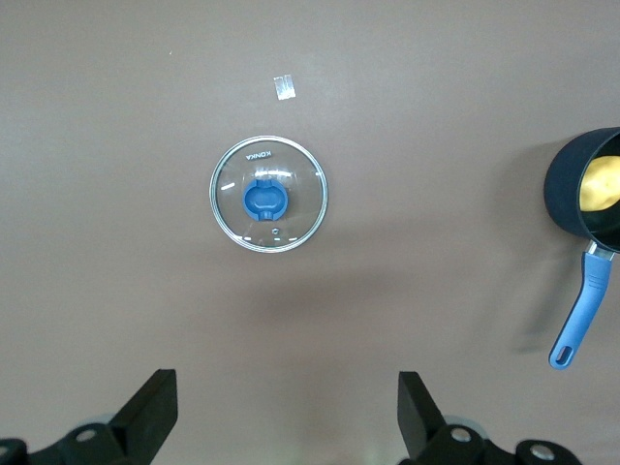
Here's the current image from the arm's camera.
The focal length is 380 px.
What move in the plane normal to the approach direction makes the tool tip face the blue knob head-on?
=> left: 2.1 inches and up: 3.3 inches
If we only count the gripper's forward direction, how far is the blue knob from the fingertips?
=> ~13.8 inches
